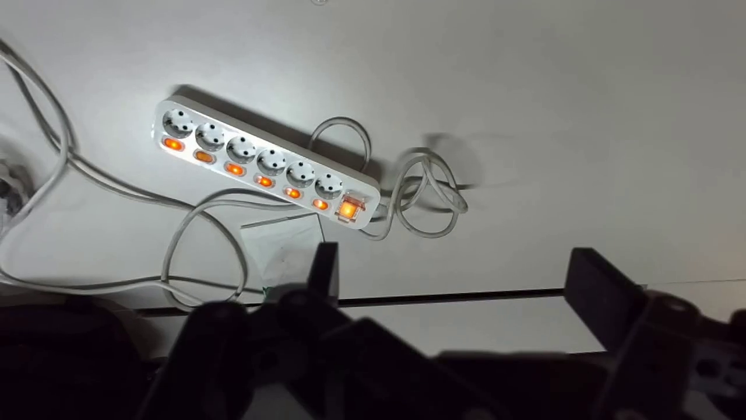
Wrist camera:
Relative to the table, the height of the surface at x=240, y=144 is 2.7 cm.
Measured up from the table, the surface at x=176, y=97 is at 1.6 cm.
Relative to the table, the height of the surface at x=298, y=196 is 4.6 cm.
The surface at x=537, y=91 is 0.0 cm above the table.
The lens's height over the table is 59.3 cm.
